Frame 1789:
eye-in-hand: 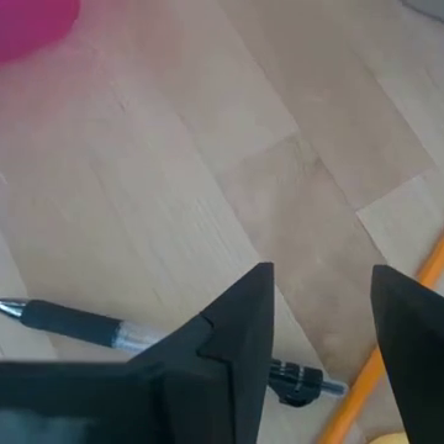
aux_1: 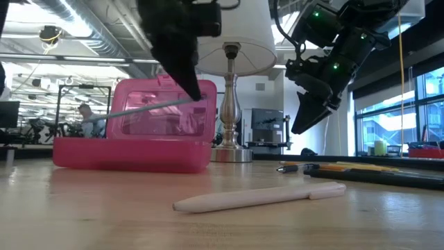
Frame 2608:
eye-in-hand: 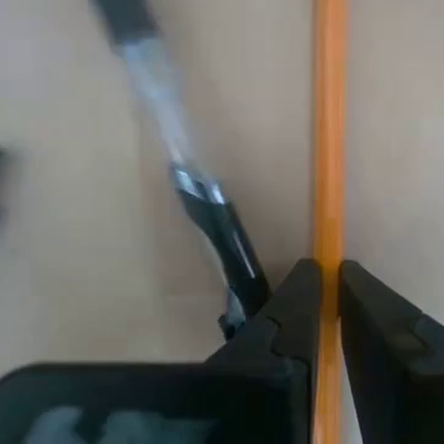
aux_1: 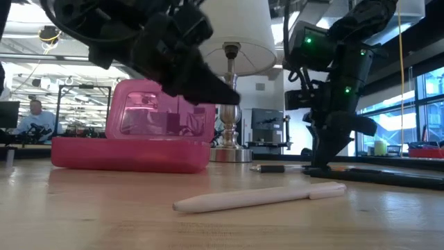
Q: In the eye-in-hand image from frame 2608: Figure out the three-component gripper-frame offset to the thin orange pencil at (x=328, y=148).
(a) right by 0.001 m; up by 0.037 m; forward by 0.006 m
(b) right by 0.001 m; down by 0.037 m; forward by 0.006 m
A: (a) right by 0.001 m; up by 0.037 m; forward by 0.006 m
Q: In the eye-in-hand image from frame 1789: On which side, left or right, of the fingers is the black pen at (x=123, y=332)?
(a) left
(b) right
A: (a) left
